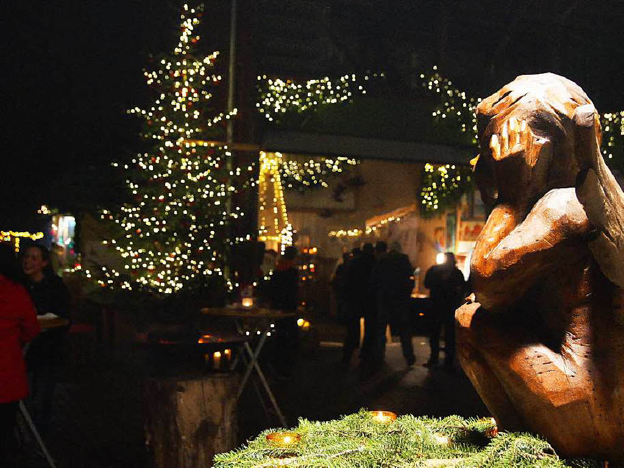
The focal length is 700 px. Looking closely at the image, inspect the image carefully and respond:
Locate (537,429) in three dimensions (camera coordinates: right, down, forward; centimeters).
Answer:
(63, 54, 196)

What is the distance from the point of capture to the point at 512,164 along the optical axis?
195 centimetres

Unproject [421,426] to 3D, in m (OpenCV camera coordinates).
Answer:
(0.37, 0.65, 2.39)

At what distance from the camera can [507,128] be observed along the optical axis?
76.9 inches

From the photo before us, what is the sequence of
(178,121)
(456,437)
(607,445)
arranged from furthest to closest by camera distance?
(178,121) > (456,437) > (607,445)

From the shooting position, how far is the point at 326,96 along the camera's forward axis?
8.95 meters

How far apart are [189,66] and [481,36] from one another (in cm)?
406

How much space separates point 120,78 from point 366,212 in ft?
13.5

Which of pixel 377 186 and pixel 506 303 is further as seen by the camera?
pixel 377 186

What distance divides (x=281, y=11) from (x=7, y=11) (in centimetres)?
327

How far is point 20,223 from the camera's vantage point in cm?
1005

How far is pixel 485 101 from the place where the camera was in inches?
82.9

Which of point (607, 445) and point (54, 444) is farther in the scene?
point (54, 444)

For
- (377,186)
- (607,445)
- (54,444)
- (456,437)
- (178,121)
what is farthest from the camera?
(377,186)

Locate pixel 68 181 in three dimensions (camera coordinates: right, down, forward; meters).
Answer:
(-3.03, -0.65, 8.75)

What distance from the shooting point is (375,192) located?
10.5m

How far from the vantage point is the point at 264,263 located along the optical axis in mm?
9102

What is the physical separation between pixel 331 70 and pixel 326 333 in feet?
12.0

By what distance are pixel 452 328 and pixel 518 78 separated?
23.3ft

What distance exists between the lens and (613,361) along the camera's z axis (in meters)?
1.88

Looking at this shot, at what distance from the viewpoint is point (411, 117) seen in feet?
30.5

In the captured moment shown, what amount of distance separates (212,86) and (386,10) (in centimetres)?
265

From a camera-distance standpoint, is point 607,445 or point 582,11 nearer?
point 607,445
